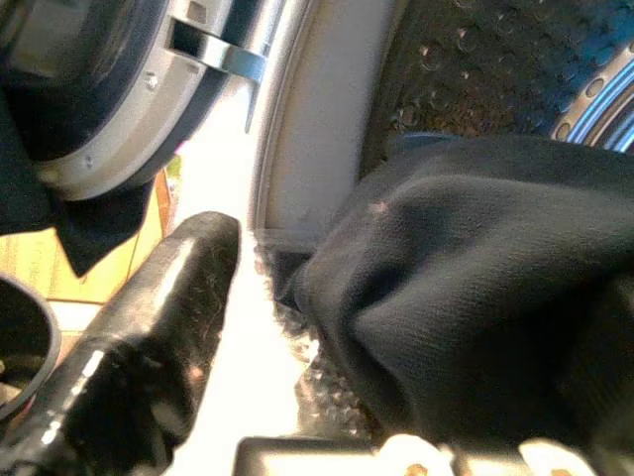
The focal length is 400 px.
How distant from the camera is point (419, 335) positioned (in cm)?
7.3

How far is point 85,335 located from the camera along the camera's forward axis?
0.197 ft

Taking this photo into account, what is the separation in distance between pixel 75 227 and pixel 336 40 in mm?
247

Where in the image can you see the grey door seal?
(318, 129)

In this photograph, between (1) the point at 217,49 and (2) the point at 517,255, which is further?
(1) the point at 217,49

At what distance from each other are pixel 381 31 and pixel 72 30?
195 mm

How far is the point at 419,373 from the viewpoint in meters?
0.07

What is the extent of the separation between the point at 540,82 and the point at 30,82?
502 millimetres

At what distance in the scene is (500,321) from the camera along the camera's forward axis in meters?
0.07

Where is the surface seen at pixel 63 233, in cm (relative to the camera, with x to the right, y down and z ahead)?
(-20.0, 0.0, 31.5)

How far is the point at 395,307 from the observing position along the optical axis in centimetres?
7.8

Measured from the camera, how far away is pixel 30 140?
0.29m

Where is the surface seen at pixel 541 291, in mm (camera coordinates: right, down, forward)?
(38, 10, 68)

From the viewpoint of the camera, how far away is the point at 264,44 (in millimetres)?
224

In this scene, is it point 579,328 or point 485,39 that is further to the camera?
point 485,39

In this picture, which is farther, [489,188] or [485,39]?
[485,39]

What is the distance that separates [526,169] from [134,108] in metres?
0.23

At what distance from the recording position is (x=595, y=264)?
6.6 cm
